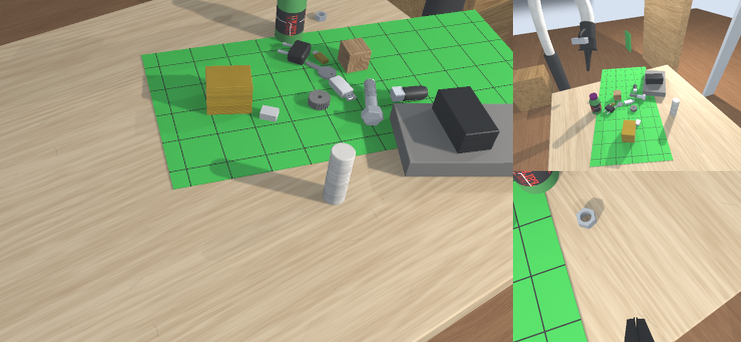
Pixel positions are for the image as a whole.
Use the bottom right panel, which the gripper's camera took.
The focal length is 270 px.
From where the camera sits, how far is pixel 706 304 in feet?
0.729

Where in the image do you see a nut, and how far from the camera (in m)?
[583,214], 0.242 m

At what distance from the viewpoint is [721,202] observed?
24.4 centimetres

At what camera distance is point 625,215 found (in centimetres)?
24.5

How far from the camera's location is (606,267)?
0.766ft

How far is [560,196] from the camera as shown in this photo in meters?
0.253
